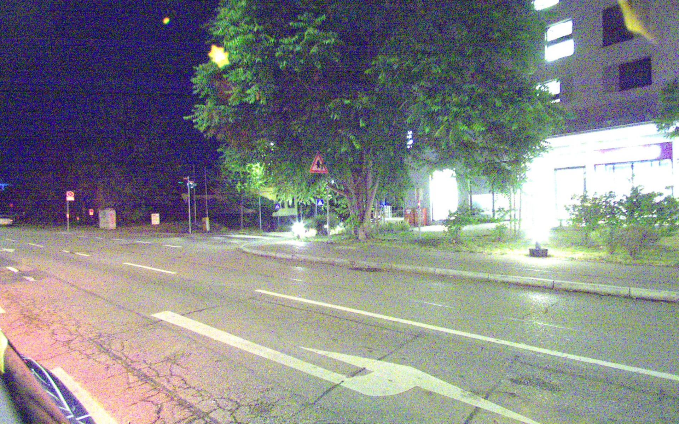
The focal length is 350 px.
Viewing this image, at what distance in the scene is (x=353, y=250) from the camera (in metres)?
10.7

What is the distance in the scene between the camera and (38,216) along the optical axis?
47212 mm

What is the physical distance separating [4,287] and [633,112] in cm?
2316

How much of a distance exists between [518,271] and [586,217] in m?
5.22

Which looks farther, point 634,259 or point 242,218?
point 242,218

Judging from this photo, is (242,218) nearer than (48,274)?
No

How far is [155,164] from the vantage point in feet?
106

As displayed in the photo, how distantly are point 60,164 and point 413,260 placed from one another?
140 ft

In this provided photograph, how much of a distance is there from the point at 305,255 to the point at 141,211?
83.6ft

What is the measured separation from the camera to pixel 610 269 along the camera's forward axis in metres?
6.90

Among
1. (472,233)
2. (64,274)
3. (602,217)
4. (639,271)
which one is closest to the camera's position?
(639,271)

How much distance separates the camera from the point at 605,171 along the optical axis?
56.6 ft

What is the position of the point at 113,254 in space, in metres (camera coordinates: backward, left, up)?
(-12.73, 7.96, -1.52)

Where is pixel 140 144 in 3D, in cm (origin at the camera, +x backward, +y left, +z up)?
(-2862, 1573, 525)

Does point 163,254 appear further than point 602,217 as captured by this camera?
Yes

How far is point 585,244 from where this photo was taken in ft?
33.2

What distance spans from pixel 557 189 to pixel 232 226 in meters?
30.3

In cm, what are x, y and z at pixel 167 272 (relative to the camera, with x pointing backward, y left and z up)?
(-854, 405, -145)

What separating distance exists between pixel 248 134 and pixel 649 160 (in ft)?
58.9

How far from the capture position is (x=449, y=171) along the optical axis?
516 inches

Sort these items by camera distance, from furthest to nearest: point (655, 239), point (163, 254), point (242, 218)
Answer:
point (242, 218)
point (163, 254)
point (655, 239)

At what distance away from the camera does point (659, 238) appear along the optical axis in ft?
24.7

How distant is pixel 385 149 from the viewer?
10121 mm
